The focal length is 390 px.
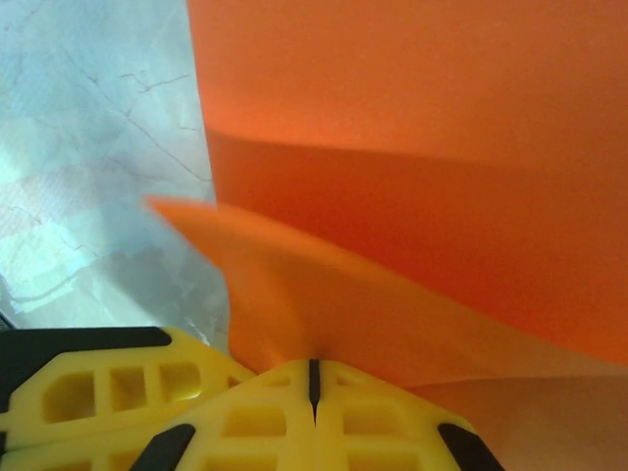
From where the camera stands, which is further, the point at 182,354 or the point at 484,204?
the point at 182,354

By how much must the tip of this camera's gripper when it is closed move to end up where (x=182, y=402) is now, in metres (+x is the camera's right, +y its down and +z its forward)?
(-0.033, 0.005, 0.001)

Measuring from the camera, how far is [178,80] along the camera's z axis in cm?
8.5

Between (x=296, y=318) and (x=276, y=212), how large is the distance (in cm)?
2.5

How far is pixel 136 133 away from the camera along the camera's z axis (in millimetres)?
103

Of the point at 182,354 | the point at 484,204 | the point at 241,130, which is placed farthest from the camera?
the point at 182,354

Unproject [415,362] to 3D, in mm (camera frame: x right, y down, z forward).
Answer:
(21, 25, 76)

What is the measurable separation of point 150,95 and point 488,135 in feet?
0.255

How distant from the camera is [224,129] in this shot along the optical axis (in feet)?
0.268

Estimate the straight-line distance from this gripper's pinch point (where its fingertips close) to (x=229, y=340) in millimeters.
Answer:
33

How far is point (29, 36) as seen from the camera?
11.6 centimetres

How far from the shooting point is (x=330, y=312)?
0.083m

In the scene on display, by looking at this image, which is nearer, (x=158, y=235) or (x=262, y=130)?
(x=262, y=130)

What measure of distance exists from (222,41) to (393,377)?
75 mm

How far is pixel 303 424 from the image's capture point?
63mm

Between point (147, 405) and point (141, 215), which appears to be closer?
point (147, 405)

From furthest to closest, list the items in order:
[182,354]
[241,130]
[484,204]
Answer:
[182,354]
[241,130]
[484,204]

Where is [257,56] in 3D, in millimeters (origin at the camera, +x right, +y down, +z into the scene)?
(-9, -33, 69)

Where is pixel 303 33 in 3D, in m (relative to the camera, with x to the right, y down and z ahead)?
(-0.001, -0.033, 0.062)

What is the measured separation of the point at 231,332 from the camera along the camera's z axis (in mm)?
111

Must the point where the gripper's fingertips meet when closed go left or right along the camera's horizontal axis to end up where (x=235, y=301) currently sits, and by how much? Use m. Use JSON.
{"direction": "left", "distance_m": 0.021}

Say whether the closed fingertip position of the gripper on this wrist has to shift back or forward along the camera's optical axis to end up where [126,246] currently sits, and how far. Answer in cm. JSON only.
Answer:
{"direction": "forward", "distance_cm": 4.2}

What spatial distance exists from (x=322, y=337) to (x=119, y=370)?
0.050 metres

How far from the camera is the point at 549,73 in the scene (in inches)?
1.79

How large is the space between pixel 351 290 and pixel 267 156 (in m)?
0.032

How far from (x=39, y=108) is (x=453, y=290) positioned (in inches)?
5.75

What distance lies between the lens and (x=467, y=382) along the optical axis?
0.070 metres
